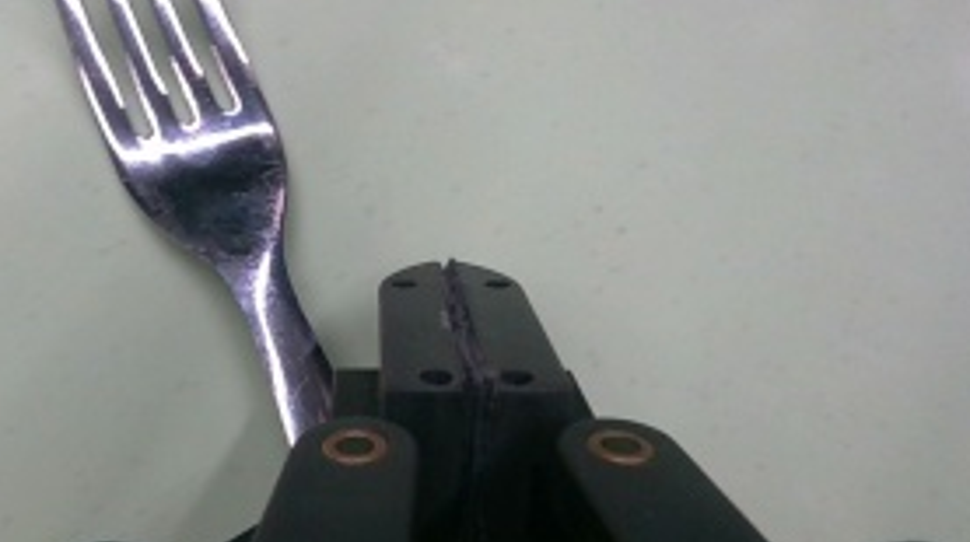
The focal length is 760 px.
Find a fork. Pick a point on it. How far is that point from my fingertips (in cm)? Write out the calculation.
Where the fingertips would meet: at (460, 374), depth ≈ 11.2 cm
Fork: at (211, 166), depth ≈ 11.4 cm
Forward = object depth - fingertip depth = 11.4 - 11.2 = 0.2 cm
Right of the fingertips ≈ -3.7 cm
Down from the fingertips ≈ -3.1 cm
Total distance = √(forward² + right² + down²) = √(0.2² + (-3.7)² + (-3.1)²) = 4.8 cm
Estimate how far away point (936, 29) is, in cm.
13.7
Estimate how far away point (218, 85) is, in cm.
11.7
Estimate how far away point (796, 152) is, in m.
0.13
